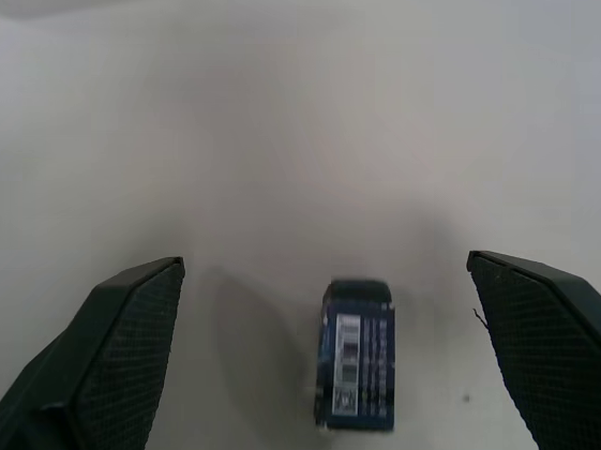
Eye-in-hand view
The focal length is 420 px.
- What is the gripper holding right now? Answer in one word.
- Nothing
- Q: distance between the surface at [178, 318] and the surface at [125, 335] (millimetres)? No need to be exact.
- 35 millimeters
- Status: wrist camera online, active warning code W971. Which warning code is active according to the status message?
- W971
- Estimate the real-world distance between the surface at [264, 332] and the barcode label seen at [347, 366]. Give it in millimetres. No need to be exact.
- 24 millimeters
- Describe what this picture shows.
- A small dark block with a barcode on it lies on a pale surface between two open black gripper fingers.
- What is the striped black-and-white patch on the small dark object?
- A barcode
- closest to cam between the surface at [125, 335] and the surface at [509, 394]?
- the surface at [125, 335]
